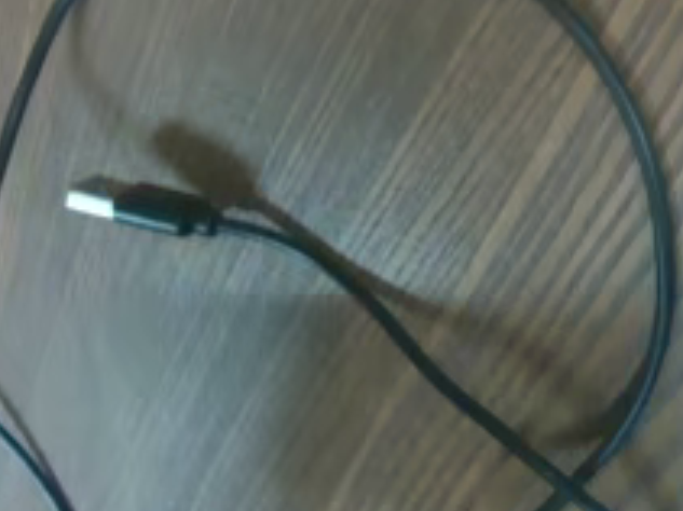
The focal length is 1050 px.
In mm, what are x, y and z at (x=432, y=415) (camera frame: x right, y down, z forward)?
(21, 36, 237)

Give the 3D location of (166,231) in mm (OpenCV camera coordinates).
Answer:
(-39, -6, 260)

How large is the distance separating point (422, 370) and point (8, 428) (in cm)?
17.1

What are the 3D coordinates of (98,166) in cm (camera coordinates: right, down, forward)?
(-5.9, -2.2, 28.3)

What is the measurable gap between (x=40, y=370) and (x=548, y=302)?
17.9 cm

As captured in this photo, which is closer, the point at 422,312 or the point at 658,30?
the point at 658,30

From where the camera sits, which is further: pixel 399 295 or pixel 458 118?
pixel 399 295

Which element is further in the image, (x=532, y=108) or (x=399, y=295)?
(x=399, y=295)

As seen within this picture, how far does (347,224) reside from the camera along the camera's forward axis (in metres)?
0.235

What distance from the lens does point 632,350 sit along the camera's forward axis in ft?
0.649

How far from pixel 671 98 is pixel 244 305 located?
0.411 feet

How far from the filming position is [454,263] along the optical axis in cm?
21.9

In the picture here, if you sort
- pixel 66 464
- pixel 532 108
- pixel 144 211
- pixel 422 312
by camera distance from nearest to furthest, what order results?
1. pixel 532 108
2. pixel 422 312
3. pixel 144 211
4. pixel 66 464

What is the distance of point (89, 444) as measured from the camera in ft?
1.078

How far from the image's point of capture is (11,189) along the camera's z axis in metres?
0.310

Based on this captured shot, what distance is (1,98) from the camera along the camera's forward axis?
0.300 meters

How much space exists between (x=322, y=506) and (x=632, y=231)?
121 mm

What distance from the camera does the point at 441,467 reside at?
0.241m

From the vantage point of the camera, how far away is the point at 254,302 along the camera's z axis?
0.263 m

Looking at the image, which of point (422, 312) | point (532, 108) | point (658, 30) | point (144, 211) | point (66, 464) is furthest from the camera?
point (66, 464)

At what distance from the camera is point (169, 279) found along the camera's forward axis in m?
0.280

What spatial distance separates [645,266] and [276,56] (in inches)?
3.66

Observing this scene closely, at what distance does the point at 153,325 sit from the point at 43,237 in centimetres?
4.2
